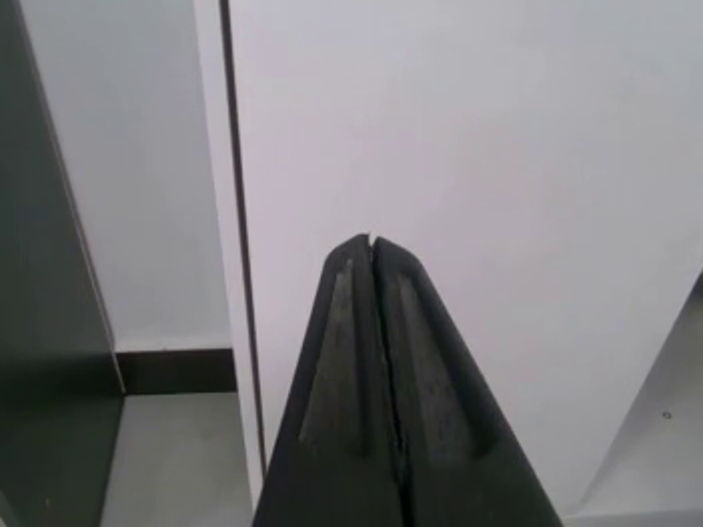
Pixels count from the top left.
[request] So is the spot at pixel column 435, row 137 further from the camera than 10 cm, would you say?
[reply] Yes.
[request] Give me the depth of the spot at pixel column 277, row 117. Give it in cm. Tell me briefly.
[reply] The depth is 25.9 cm.
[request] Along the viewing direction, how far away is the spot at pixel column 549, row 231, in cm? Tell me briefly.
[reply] The spot at pixel column 549, row 231 sits about 31.0 cm away.
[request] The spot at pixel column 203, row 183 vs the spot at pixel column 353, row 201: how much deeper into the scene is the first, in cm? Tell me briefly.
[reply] About 29.0 cm.
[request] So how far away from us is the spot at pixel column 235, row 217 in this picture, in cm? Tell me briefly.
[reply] Approximately 29.1 cm.
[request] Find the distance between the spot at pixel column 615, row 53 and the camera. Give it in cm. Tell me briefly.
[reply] Depth: 25.7 cm.
